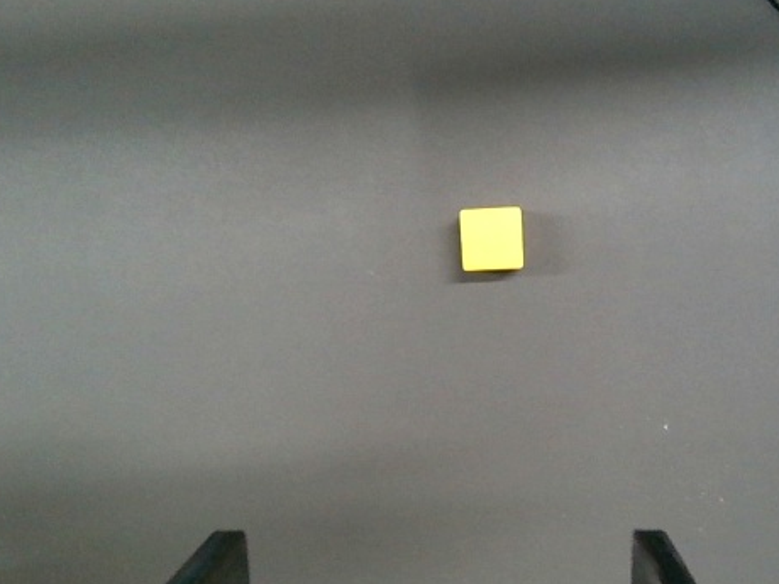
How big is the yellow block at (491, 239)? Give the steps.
Real size ≈ 4.9 cm
Endpoints: (490, 209), (493, 270)
Apparent size = √((493 - 490)² + (270 - 209)²) = 61 px
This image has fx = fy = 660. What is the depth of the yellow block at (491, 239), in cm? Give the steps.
Distance = focal length · real size / apparent size = 660 · 4.9 / 61 = 53.0 cm
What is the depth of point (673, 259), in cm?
57.7
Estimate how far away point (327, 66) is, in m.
0.577
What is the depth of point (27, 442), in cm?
63.5
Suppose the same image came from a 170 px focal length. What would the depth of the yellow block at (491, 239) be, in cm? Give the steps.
Distance = focal length · real size / apparent size = 170 · 4.9 / 61 = 13.7 cm
